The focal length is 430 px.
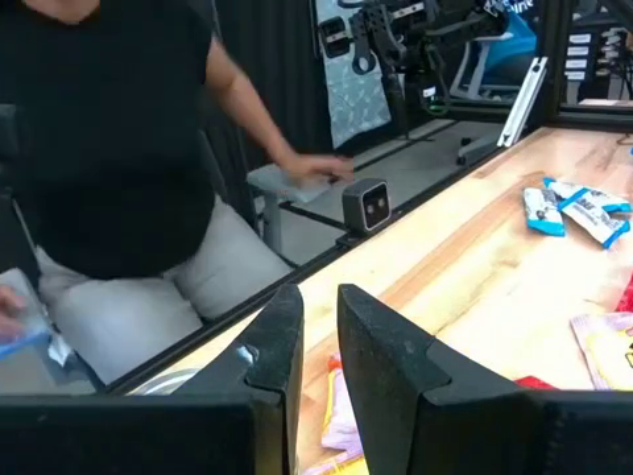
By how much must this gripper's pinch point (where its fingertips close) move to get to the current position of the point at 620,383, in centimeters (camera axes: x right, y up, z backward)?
(17.9, -7.0, -15.8)

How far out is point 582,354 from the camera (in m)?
0.291

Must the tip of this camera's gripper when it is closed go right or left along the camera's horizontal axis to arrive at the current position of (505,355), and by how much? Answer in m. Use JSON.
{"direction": "right", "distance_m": 0.125}

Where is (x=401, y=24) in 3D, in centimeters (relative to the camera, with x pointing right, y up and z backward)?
(14.6, 36.9, -74.7)

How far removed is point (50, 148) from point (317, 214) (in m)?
2.141

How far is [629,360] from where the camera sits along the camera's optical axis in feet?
0.915

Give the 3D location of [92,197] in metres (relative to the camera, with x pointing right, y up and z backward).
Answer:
(-0.267, 0.048, -0.492)

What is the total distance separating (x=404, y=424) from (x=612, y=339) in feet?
0.970

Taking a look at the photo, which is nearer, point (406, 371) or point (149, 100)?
point (406, 371)

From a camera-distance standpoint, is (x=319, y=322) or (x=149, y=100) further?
(x=149, y=100)

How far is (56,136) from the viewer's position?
1.444 feet

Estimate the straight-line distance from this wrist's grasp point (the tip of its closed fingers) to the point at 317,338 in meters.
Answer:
0.236

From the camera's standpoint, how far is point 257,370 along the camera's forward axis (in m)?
0.062

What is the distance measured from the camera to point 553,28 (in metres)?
0.638

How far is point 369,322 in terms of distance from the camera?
0.083 m

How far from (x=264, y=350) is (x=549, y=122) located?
770 millimetres

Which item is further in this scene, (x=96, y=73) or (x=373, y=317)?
(x=96, y=73)

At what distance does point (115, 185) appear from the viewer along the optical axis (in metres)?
0.500

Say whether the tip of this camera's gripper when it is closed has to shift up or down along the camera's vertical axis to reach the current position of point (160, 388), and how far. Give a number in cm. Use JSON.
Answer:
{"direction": "down", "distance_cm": 9.5}

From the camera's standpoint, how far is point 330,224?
241.0cm

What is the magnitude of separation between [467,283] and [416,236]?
0.091 m

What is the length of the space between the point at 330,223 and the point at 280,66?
986 millimetres

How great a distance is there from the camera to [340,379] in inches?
11.15

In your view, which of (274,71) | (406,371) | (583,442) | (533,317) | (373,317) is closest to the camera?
(583,442)

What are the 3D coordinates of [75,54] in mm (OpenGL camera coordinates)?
(-254, 193, -430)

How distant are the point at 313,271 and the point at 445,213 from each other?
0.566 feet

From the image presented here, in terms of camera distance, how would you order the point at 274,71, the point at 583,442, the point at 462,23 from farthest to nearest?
the point at 274,71, the point at 462,23, the point at 583,442
